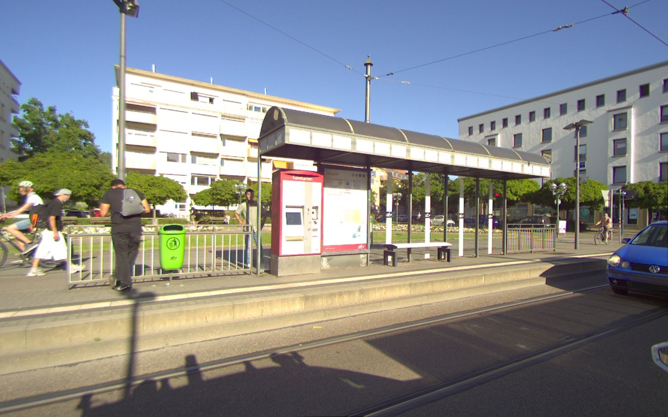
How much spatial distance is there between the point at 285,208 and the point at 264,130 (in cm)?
143

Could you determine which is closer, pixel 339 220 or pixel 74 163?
pixel 339 220

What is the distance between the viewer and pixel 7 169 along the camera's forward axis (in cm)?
2564

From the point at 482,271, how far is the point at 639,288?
10.4 ft

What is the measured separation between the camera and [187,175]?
1833 inches

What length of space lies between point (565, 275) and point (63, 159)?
3399 cm

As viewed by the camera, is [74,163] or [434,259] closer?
[434,259]

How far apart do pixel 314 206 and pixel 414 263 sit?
266 centimetres

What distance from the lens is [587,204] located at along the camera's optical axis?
3958 cm

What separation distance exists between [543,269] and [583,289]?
1.14 meters

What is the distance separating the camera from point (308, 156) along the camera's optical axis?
7242 mm

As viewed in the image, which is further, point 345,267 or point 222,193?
point 222,193

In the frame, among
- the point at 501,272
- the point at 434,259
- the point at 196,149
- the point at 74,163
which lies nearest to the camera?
the point at 501,272

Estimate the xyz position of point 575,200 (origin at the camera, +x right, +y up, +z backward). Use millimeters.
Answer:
(25949, 1100, -37239)

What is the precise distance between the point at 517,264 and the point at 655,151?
4418 centimetres

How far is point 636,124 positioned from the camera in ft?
129

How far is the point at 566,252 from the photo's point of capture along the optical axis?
10.6 meters

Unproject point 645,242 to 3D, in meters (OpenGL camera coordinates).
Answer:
(6.17, -0.59, -6.84)

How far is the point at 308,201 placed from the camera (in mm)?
6631

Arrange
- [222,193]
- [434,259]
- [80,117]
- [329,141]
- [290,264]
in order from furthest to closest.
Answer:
[80,117] → [222,193] → [434,259] → [290,264] → [329,141]

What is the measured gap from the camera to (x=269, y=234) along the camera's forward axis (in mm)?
6580

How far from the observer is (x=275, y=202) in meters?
6.41

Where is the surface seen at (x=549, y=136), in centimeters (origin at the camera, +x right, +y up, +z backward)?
(2957, 1003, -4766)
